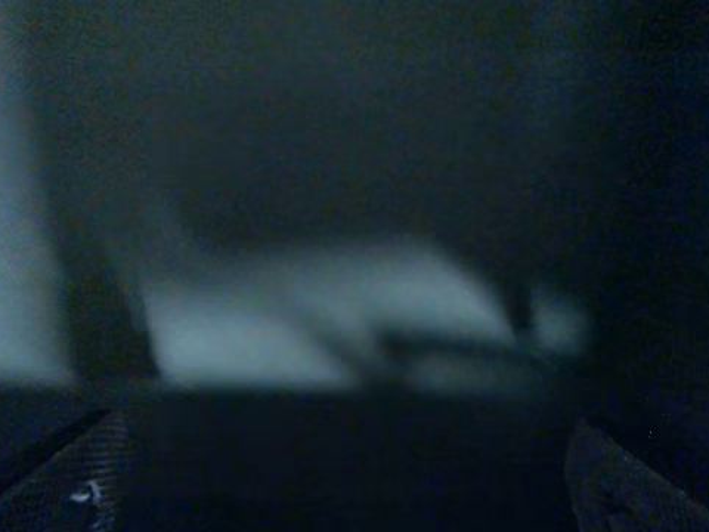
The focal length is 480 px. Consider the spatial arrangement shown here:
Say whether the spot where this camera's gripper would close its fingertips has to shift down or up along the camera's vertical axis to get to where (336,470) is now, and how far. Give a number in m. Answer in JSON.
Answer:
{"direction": "down", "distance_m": 0.019}

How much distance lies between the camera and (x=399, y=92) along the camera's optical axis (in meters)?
0.099

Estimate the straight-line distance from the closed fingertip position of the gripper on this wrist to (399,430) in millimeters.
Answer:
30

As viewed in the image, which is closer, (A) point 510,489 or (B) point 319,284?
(B) point 319,284

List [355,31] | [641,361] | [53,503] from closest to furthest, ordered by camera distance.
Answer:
[53,503] < [355,31] < [641,361]

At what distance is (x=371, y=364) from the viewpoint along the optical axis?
115mm

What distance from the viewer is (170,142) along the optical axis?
0.320 ft

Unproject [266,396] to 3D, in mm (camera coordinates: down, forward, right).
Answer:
(32, 115, -21)

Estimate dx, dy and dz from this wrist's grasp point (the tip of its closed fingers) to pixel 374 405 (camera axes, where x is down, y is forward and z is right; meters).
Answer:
(0.001, 0.023, 0.008)

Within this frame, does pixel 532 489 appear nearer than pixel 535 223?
No

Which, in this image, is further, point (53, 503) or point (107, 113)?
point (107, 113)

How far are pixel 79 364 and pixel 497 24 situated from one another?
0.385ft

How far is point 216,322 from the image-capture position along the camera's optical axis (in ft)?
0.357

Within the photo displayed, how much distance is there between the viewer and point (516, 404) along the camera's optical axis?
122 millimetres

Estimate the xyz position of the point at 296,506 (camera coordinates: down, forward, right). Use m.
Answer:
(0.063, 0.125, -0.015)

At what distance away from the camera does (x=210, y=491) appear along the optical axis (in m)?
0.121

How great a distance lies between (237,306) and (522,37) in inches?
3.27

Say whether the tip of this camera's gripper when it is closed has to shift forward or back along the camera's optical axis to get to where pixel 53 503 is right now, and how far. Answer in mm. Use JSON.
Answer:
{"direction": "back", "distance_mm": 23}

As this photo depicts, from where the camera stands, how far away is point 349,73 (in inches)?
3.81

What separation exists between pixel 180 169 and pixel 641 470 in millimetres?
98

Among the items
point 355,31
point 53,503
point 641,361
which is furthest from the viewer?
point 641,361

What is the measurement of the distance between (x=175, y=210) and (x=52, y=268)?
0.030m

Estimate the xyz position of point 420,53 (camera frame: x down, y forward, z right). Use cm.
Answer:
(-4.3, 9.7, 1.3)

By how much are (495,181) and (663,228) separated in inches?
1.65

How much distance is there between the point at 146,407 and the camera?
11.3cm

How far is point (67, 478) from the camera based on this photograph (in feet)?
0.246

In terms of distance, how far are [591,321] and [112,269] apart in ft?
0.366
